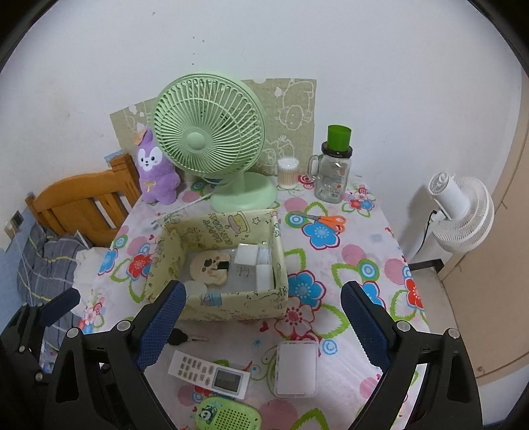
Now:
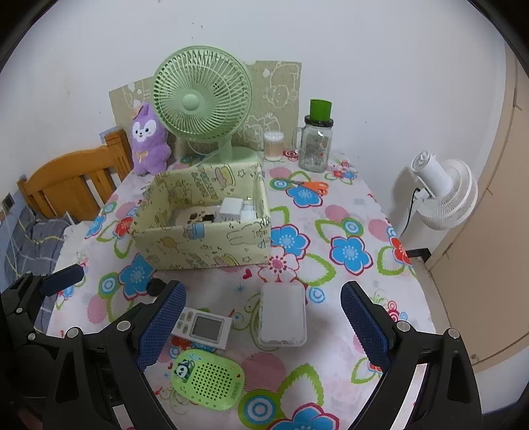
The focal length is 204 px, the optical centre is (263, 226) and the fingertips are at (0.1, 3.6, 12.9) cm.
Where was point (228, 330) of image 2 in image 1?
[246, 383]
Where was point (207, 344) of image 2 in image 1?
[228, 394]
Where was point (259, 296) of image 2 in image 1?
[275, 349]
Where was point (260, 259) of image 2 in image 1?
[276, 315]
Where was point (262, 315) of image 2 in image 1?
[278, 371]
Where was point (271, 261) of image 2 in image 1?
[287, 313]
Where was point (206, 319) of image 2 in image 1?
[227, 373]
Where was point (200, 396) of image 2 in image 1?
out of view
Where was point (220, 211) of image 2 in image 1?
[235, 259]
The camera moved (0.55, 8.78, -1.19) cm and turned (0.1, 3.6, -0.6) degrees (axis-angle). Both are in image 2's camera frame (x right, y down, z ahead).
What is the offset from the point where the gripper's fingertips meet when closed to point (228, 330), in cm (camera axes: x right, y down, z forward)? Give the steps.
In image 1: (246, 383)
Lens distortion: too large to triangulate
Depth by eye ≈ 23.2 cm
Right of the camera ≈ -4.4 cm
Down from the camera ≈ 13.2 cm
From the fingertips = (right, down, depth) − fingertips = (-4.4, 13.2, 23.2) − (0.1, 3.6, 12.9) = (-4.5, 9.6, 10.3) cm
Between the fingers? no
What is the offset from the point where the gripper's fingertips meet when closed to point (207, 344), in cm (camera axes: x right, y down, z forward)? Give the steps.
In image 1: (228, 394)
Lens distortion: too large to triangulate
Depth by eye ≈ 21.6 cm
Right of the camera ≈ -6.8 cm
Down from the camera ≈ 14.6 cm
From the fingertips = (right, down, depth) − fingertips = (-6.8, 14.6, 21.6) − (0.1, 3.6, 12.9) = (-6.9, 11.0, 8.7) cm
Between the fingers? no
